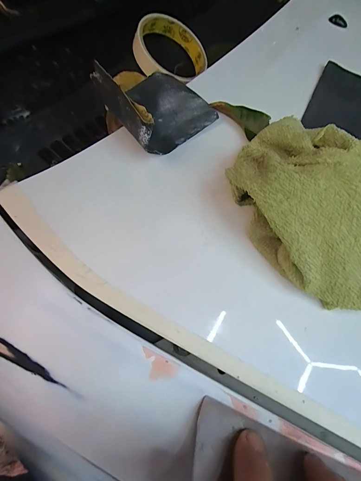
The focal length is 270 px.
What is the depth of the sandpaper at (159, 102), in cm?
21.3
